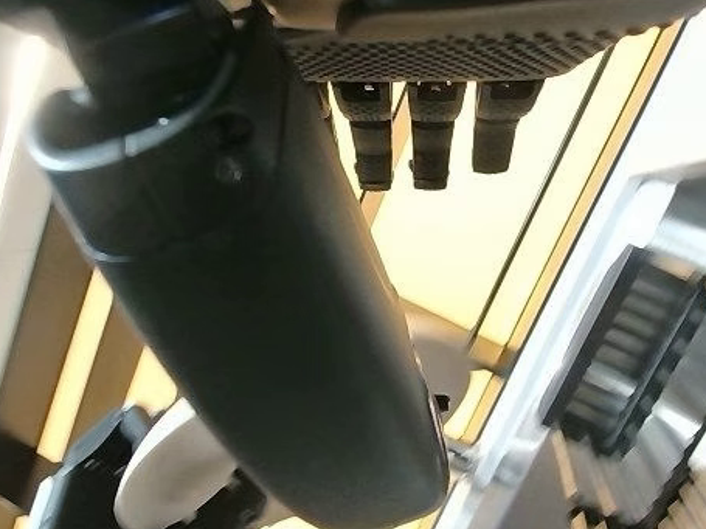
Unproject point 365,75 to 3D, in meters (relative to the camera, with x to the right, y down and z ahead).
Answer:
(0.003, -0.036, 0.090)

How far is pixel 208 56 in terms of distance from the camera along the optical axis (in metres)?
0.050

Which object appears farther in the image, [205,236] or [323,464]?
[323,464]

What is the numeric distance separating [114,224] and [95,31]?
0.064ft

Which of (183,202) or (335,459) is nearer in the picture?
(183,202)

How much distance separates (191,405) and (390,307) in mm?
32

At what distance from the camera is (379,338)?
0.070 metres

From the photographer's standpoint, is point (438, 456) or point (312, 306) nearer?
point (312, 306)

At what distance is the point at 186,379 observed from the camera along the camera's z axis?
0.214ft

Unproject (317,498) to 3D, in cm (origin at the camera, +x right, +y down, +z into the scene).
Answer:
(-0.6, 4.1, 8.1)

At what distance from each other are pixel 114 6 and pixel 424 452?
8.1 cm

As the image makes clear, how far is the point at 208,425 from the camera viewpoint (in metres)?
0.071

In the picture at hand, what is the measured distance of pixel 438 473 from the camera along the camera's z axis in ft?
0.304

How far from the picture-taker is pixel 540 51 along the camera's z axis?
7.2cm

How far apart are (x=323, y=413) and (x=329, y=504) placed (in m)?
0.024

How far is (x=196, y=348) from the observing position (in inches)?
2.43

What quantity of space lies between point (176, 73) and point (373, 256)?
0.110ft

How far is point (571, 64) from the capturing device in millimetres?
81

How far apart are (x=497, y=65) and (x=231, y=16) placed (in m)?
0.050

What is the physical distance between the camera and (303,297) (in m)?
0.059

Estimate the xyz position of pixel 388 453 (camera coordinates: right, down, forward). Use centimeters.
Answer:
(0.6, 3.3, 8.0)
